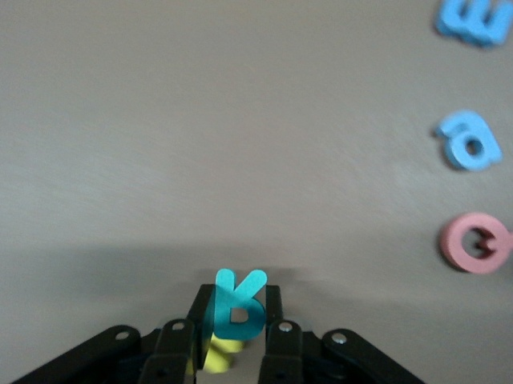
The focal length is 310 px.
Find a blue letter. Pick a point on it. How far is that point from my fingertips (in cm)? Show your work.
Where the fingertips would meet: pixel (239, 312), depth ≈ 16.4 cm
Blue letter: pixel (230, 298), depth ≈ 15.2 cm
Ahead = object depth − fingertip depth = 15.2 − 16.4 = -1.2 cm
Right of the fingertips ≈ -0.4 cm
Down from the fingertips ≈ -1.2 cm
Distance = √(ahead² + right² + down²) = √((-1.2)² + (-0.4)² + (-1.2)²) = 1.7 cm
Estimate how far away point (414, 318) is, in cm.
17.5
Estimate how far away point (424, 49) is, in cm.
18.4
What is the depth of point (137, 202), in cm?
19.3
